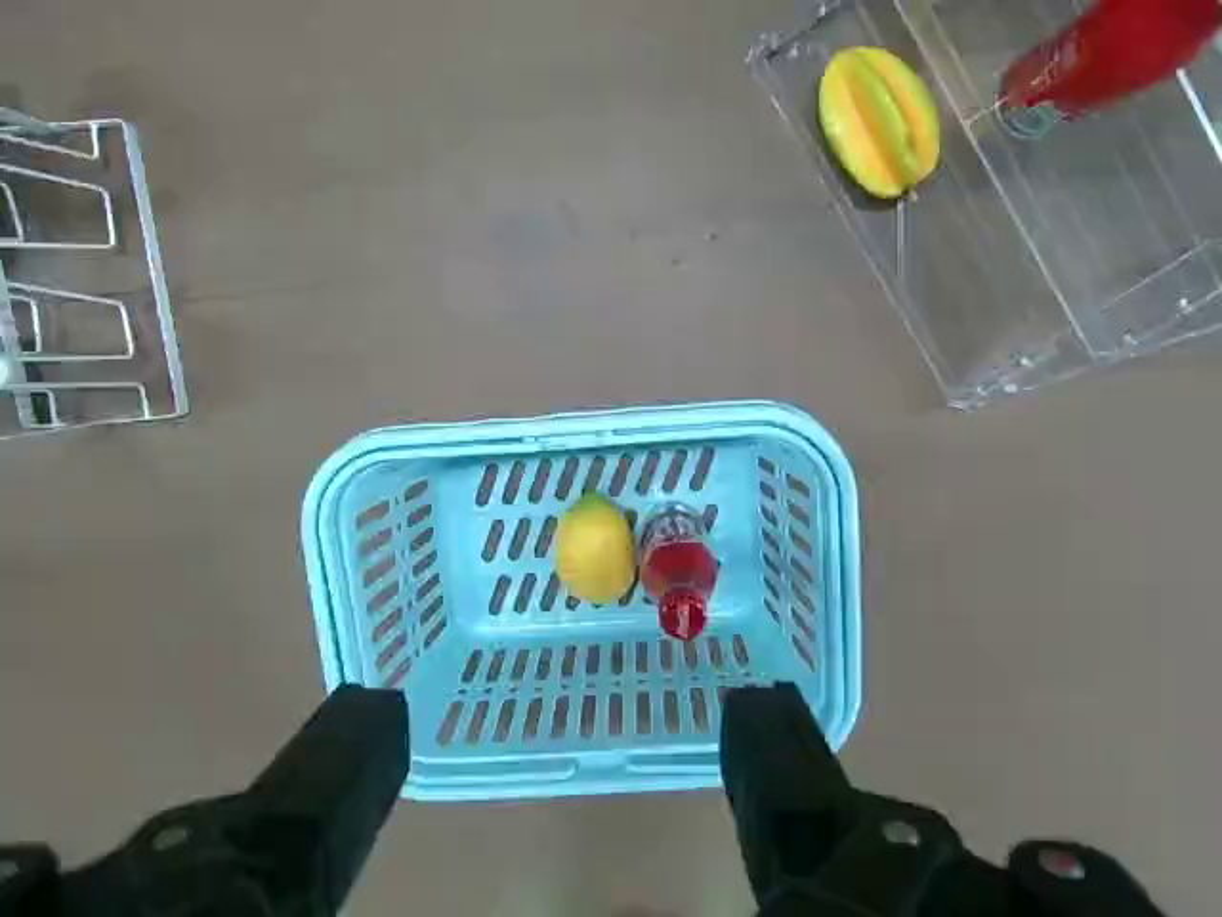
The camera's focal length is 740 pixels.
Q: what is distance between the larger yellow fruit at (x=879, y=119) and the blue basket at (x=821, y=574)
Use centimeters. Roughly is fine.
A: 30 centimeters.
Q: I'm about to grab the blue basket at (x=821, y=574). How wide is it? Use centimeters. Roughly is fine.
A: 32 centimeters.
